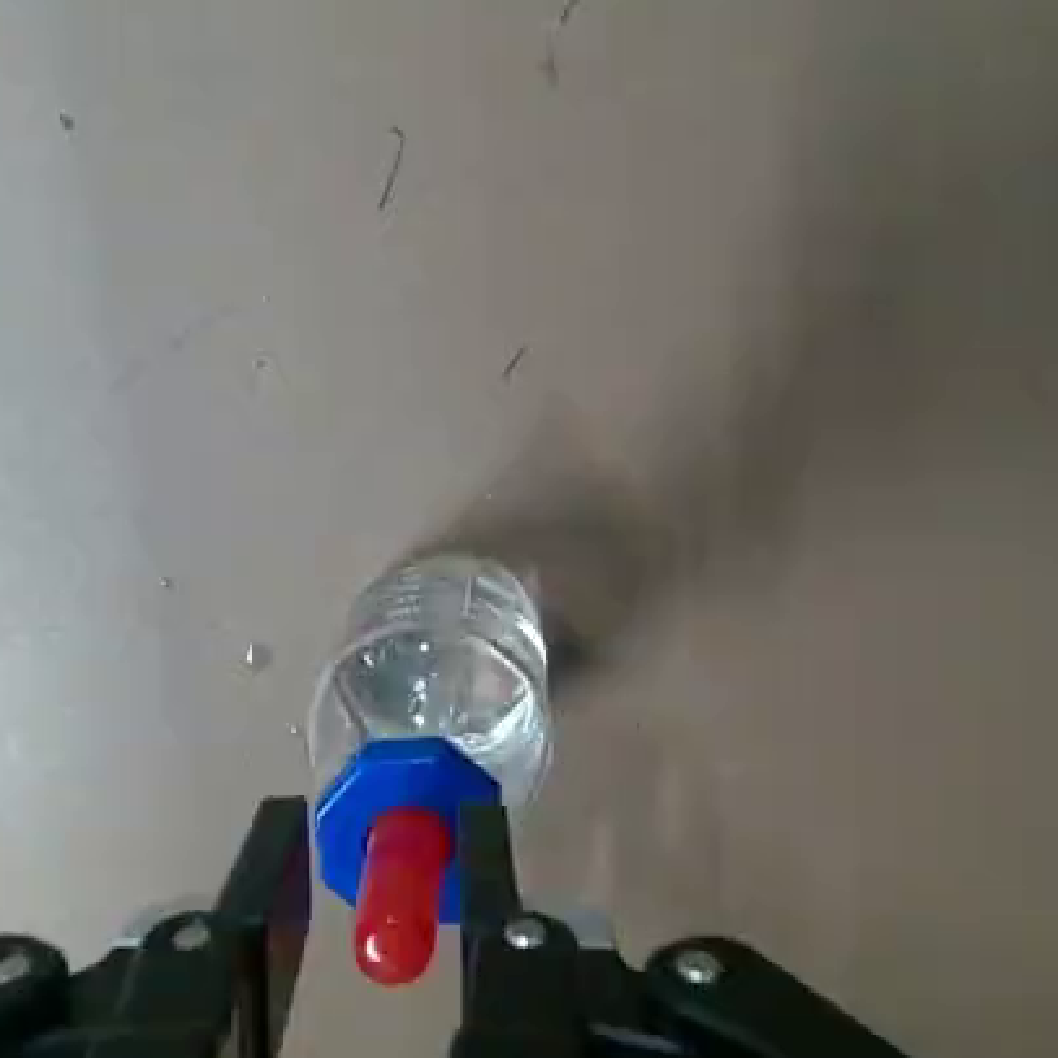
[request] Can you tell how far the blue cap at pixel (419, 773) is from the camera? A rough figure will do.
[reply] 18 cm.
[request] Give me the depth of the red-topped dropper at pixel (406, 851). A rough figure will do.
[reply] 17 cm.
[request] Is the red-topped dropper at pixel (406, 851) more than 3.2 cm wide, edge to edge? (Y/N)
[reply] N.
